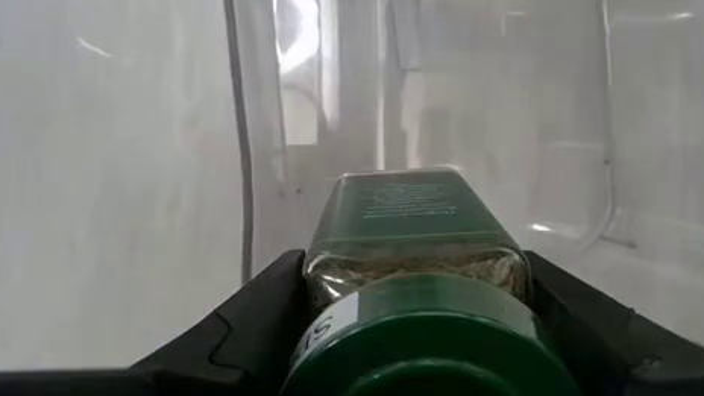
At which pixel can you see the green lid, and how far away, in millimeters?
(436, 389), 64 millimeters

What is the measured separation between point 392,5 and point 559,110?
3.50 inches

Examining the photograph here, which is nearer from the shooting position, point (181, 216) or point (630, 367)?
point (630, 367)

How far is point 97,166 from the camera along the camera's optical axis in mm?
200

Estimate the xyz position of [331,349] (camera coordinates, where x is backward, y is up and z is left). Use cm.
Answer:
(-6.5, -2.0, 0.3)

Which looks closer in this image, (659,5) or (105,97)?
(105,97)

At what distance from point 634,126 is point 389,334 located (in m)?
0.212

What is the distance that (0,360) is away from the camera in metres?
0.199

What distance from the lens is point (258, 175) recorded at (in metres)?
0.207

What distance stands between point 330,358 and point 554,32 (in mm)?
205

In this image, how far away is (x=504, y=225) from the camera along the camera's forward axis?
0.221m

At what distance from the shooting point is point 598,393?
0.071 m

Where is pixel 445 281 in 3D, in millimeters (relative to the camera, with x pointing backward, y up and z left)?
(-73, -12, -14)

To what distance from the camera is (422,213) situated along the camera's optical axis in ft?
0.325

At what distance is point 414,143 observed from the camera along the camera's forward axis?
0.214 metres

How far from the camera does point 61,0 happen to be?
19.5 cm

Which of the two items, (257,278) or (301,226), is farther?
(301,226)

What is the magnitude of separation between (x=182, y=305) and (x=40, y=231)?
6.3 cm
